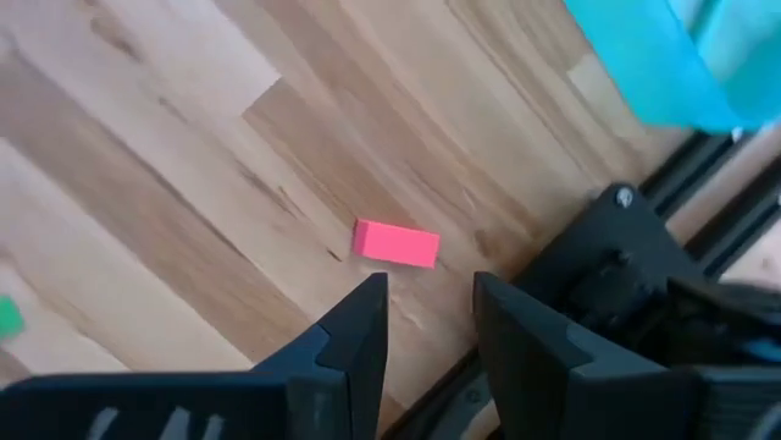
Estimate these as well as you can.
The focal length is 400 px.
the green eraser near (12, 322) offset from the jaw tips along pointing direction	89 millimetres.
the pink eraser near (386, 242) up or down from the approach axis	Down.
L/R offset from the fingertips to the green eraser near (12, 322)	Left: 227 millimetres.
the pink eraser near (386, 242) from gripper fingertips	131 millimetres.
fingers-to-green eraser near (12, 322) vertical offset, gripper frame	Down: 74 millimetres.
